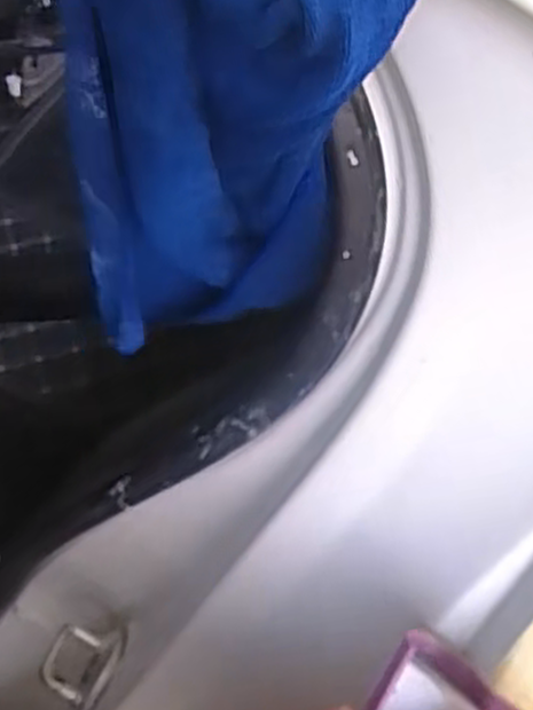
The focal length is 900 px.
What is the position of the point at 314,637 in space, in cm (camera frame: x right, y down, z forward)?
(2.0, 11.2, 39.8)

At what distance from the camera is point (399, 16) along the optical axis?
232 mm

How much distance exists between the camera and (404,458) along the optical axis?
1.190 feet

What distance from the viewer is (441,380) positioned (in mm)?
340

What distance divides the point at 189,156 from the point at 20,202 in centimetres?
70.9

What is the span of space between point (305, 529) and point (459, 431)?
88 mm

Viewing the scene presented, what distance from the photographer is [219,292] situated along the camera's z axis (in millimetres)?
419

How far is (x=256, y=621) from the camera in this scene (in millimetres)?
416

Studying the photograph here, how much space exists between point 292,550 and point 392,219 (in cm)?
15.1

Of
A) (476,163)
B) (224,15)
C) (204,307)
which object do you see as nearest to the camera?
(224,15)

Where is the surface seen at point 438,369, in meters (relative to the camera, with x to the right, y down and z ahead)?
(0.064, 0.004, 0.339)

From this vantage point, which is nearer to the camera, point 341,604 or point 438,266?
point 438,266

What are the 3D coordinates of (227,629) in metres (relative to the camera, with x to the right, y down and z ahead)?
(-0.016, 0.116, 0.426)

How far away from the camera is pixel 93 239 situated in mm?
396

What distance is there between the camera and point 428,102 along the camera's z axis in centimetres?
28.4

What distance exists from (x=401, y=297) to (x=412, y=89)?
0.089 metres

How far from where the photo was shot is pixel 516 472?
1.093 feet

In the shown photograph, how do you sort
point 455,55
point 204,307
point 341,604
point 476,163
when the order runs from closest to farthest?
point 455,55 → point 476,163 → point 341,604 → point 204,307

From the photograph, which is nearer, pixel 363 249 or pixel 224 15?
pixel 224 15

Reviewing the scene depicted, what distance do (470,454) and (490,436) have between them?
1.2 cm

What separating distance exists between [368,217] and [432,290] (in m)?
0.036

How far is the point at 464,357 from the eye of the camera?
331mm

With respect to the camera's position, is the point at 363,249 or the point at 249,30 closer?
the point at 249,30
